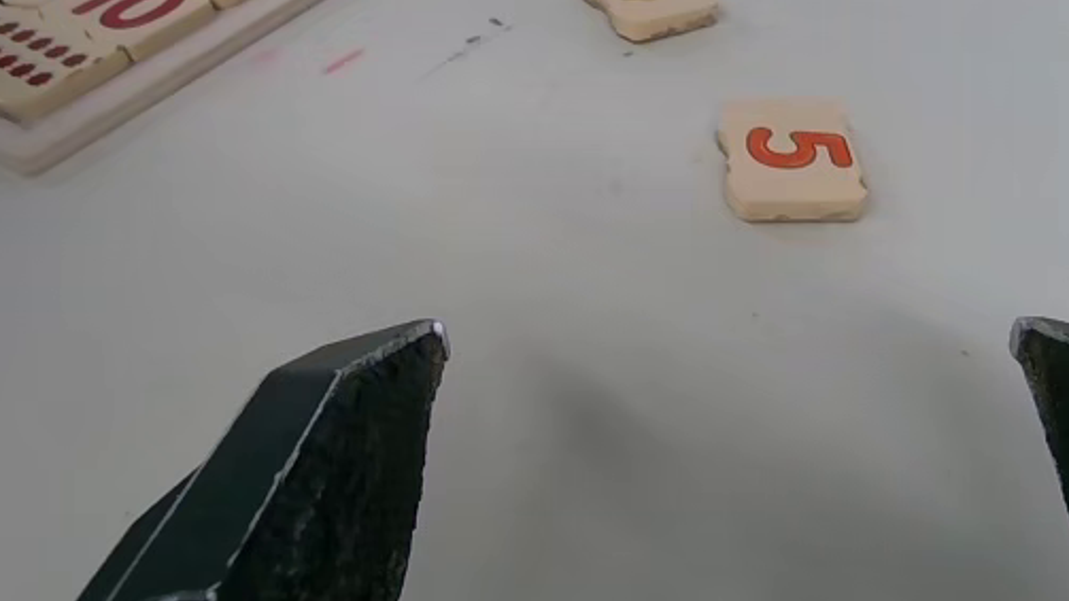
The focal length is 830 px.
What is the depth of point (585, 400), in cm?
13.4
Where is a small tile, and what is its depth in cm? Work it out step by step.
Position in the image: (793, 170)
Edges: (727, 160), (857, 160)
Size in pixels = 857 - 727 = 130 px
Actual size ≈ 2.6 cm
Depth = focal length × actual size / size in pixels = 830 × 2.6 / 130 = 16.6 cm
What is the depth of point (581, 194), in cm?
16.8
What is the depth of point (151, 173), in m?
0.173
